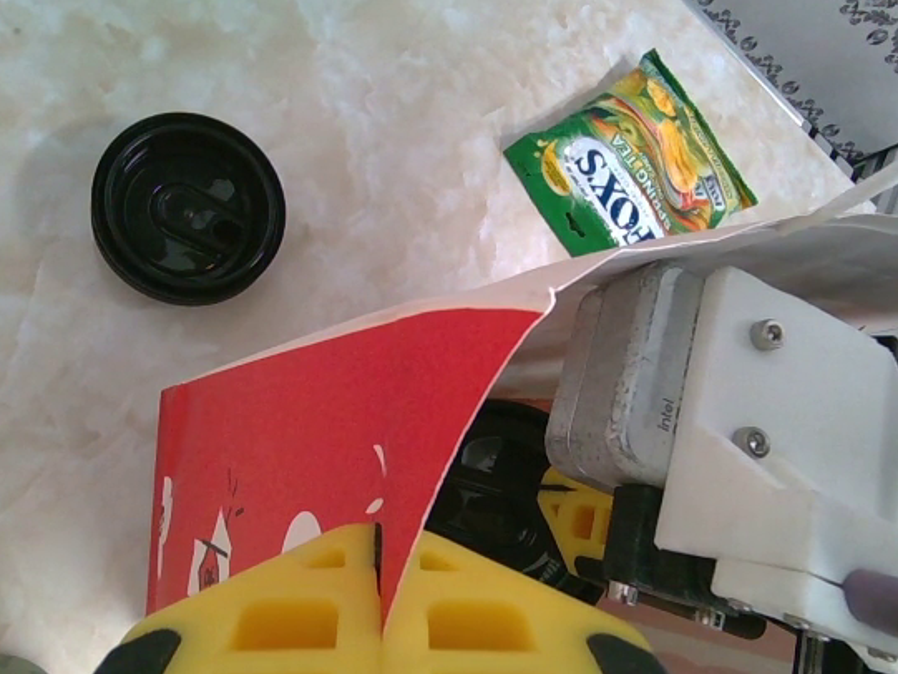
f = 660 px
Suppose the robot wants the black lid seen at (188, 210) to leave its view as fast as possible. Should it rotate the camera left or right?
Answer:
Right.
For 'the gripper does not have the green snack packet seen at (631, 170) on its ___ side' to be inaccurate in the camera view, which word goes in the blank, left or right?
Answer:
Right.
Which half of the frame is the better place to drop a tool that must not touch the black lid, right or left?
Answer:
Right.
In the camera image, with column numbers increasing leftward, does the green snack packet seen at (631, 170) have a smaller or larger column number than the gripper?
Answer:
Smaller.
